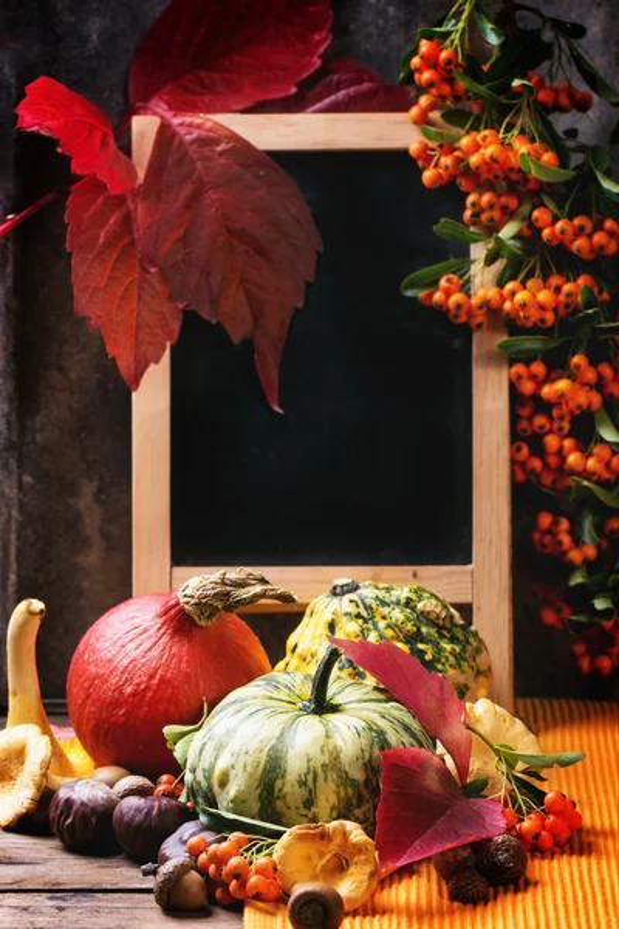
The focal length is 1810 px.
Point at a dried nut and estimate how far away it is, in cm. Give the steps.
Position in the image: (180, 886)
Edges: (161, 866), (203, 909)
Apparent size = sqrt((203 - 161)^2 + (909 - 866)^2) = 60 px
Actual size ≈ 2.5 cm
Depth = focal length * actual size / apparent size = 1810 * 2.5 / 60 = 75.4 cm
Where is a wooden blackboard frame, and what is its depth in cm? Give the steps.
Position in the image: (485, 415)
Edges: (225, 118), (503, 703)
Apparent size = sqrt((503 - 225)^2 + (703 - 118)^2) = 648 px
Actual size ≈ 35.7 cm
Depth = focal length * actual size / apparent size = 1810 * 35.7 / 648 = 99.7 cm
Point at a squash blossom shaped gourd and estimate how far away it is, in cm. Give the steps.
Position in the image: (297, 748)
Edges: (186, 770), (418, 726)
Apparent size = sqrt((418 - 186)^2 + (770 - 726)^2) = 236 px
Actual size ≈ 10.4 cm
Depth = focal length * actual size / apparent size = 1810 * 10.4 / 236 = 79.8 cm
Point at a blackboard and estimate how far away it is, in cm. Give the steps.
Position in the image: (335, 397)
Edges: (285, 564), (406, 155)
Apparent size = sqrt((406 - 285)^2 + (564 - 155)^2) = 427 px
Actual size ≈ 23.6 cm
Depth = focal length * actual size / apparent size = 1810 * 23.6 / 427 = 100.0 cm
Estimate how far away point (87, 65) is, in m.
1.050
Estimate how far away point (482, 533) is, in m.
0.994
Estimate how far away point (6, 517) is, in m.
1.055
